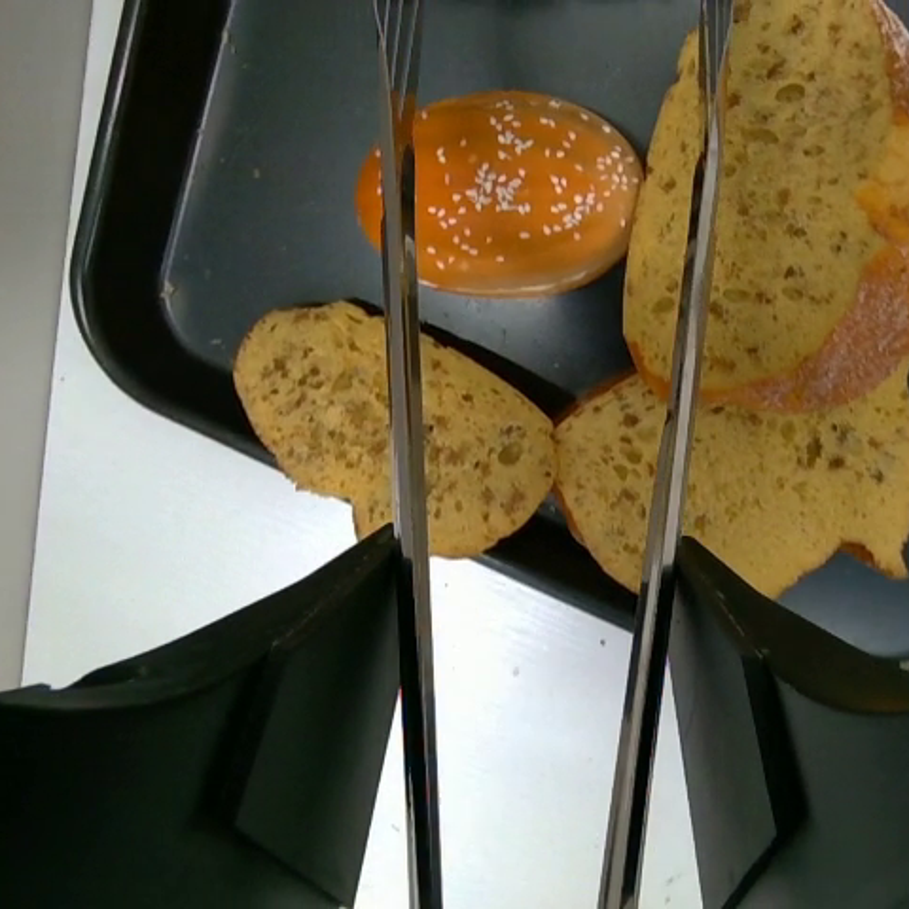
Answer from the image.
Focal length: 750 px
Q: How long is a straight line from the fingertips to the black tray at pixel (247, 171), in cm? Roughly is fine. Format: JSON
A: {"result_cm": 17}
